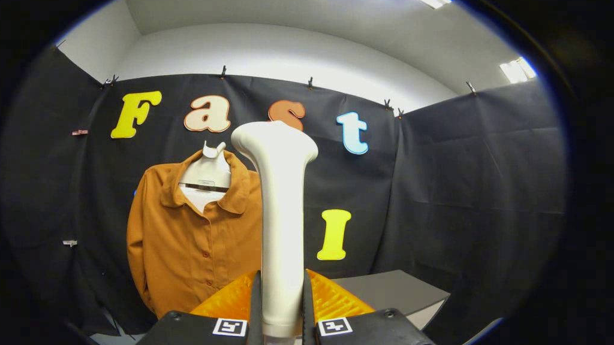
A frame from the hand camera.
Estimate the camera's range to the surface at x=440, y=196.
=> Maybe 86.1 cm.
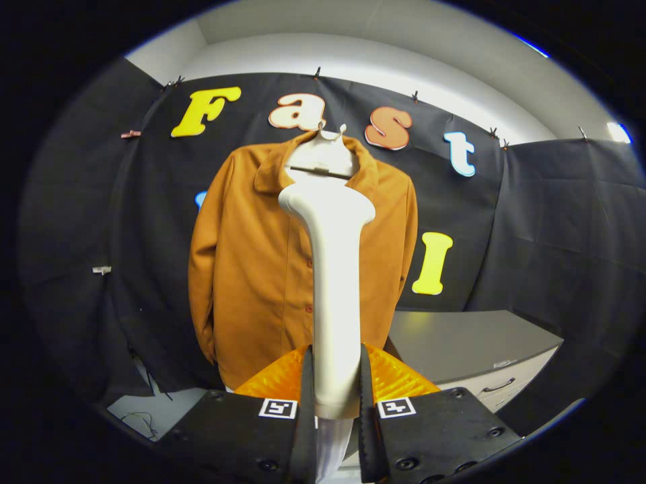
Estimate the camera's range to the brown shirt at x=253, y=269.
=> Maybe 39.3 cm.
